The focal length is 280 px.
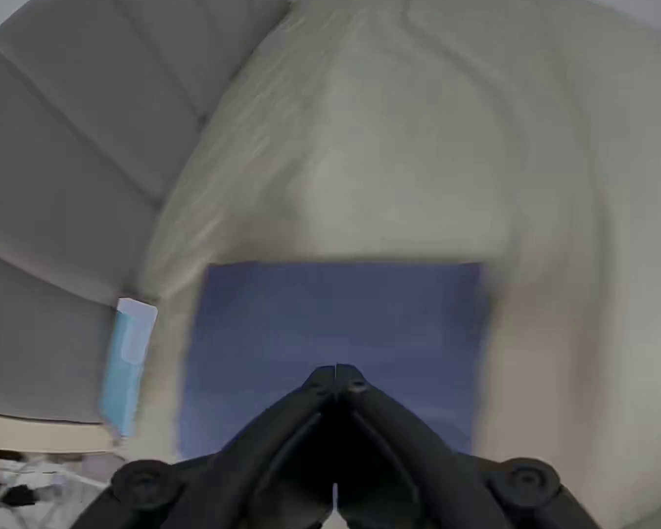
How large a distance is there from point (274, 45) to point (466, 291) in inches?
23.25

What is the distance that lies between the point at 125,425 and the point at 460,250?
0.403 meters

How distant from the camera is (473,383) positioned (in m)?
0.179

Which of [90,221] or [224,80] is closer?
[90,221]

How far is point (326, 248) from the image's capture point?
0.256 metres

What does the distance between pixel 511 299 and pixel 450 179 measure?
0.422 feet

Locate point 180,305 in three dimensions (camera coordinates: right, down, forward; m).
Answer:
(-0.161, 0.045, 0.270)

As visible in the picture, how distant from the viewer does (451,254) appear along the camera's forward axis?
22.6 centimetres

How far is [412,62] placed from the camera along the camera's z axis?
0.334 m

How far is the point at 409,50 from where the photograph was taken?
0.348 metres

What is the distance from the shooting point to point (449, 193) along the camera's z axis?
246mm

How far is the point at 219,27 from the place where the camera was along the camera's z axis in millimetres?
377

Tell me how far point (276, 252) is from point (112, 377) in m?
0.253

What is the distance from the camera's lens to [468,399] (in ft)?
0.574

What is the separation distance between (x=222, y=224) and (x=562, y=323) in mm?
354

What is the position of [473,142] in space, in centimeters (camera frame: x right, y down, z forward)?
(15.7, -13.3, 26.1)

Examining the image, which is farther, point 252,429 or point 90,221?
point 90,221

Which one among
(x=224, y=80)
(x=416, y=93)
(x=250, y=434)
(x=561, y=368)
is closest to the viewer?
(x=250, y=434)

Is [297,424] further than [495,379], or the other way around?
[495,379]

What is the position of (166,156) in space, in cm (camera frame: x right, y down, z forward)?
(-24.7, -16.0, 35.1)

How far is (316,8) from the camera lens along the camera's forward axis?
0.517 metres

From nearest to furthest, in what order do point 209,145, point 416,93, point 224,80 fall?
point 416,93 < point 209,145 < point 224,80

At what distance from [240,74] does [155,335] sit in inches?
18.80
